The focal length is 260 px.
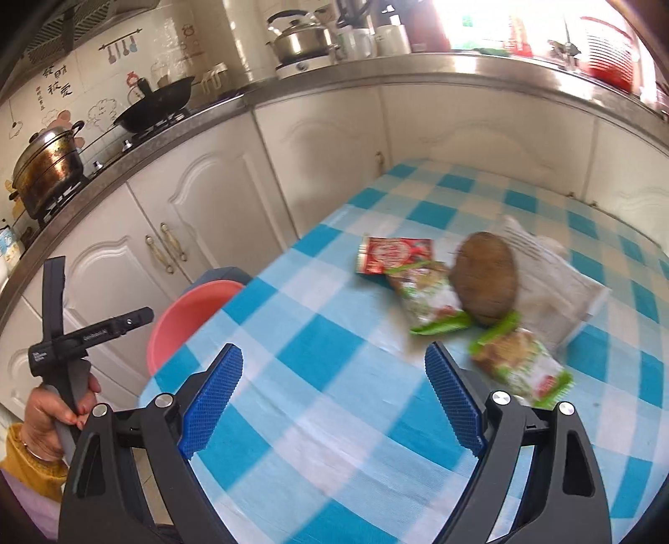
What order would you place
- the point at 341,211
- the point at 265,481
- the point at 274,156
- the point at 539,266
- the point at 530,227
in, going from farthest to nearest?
the point at 274,156
the point at 341,211
the point at 530,227
the point at 539,266
the point at 265,481

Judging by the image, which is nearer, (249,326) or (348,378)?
(348,378)

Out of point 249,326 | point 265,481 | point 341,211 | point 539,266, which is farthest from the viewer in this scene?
point 341,211

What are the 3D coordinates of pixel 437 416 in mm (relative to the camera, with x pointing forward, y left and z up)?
(148, -69, -95)

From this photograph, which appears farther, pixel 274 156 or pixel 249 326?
pixel 274 156

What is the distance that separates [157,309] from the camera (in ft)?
1.96

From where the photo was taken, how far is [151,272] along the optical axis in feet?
1.82

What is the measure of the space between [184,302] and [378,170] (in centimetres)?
49.0

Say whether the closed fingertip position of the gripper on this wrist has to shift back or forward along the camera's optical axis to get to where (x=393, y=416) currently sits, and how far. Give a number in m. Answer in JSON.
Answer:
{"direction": "forward", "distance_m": 0.026}

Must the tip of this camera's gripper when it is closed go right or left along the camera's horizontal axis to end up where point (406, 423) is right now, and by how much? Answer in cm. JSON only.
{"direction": "right", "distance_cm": 4.6}

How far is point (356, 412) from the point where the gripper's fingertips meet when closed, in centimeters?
7.0

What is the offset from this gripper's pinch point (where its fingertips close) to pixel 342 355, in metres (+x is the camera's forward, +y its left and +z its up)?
(0.071, -0.004, -0.026)

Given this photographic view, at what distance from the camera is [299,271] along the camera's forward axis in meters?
0.28

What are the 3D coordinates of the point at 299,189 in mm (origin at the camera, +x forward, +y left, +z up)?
(761, 114, 270)

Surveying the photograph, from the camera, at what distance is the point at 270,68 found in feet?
2.69

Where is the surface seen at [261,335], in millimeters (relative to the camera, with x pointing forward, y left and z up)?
(229, 70, -55)

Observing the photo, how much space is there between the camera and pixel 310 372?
19.4 centimetres

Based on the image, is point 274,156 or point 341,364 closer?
point 341,364

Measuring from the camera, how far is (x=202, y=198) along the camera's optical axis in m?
0.62

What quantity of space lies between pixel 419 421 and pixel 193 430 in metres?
0.14

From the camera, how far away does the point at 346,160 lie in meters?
0.57

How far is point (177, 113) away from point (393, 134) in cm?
73.8

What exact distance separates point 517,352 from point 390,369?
9.7cm

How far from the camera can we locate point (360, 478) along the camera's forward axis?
0.13 m

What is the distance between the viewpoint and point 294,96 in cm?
50.9

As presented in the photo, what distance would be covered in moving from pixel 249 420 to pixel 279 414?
26 mm

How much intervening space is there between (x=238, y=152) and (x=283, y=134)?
0.468 ft
